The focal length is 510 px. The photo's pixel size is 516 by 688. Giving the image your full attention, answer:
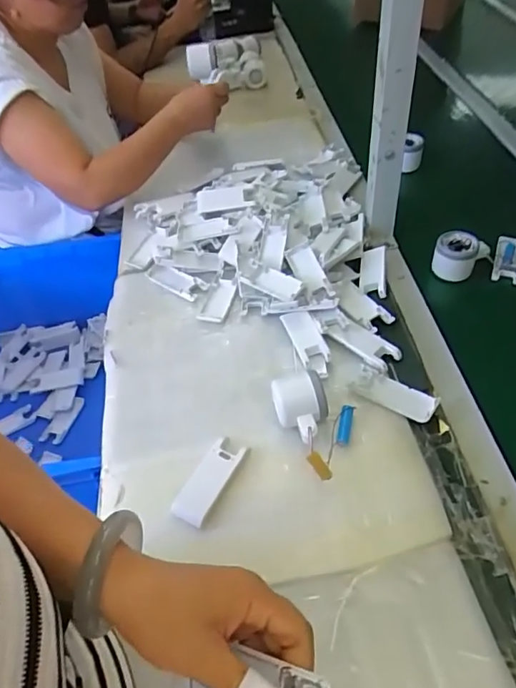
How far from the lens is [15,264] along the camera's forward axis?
3.344ft

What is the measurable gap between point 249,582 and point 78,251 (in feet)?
2.896

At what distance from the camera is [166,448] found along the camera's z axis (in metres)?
0.584

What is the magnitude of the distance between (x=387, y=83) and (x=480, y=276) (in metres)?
0.309

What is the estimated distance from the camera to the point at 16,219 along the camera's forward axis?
1110mm

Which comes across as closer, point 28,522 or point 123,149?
point 28,522

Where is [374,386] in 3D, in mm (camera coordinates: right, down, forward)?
(143, 52, 621)

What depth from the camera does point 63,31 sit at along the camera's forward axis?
95.1 cm

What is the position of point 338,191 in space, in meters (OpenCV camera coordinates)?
(0.143, -0.271, 0.902)

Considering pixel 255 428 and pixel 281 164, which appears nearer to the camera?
pixel 255 428

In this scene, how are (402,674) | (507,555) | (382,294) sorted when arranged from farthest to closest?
(382,294) → (507,555) → (402,674)

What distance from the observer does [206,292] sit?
0.773 metres

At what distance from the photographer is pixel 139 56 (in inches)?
59.27

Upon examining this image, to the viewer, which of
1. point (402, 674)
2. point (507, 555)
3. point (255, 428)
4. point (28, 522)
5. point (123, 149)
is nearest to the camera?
point (28, 522)

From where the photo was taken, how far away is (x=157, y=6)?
168.5 centimetres

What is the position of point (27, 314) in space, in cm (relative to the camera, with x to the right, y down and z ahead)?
(-49.6, -6.4, 109.3)

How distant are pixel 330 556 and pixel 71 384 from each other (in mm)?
700

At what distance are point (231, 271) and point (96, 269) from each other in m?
0.391

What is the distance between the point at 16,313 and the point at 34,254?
0.154 m

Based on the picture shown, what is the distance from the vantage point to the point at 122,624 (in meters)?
0.281

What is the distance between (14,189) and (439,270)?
816 millimetres

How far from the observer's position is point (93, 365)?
1.068m

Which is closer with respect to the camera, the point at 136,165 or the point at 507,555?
the point at 507,555
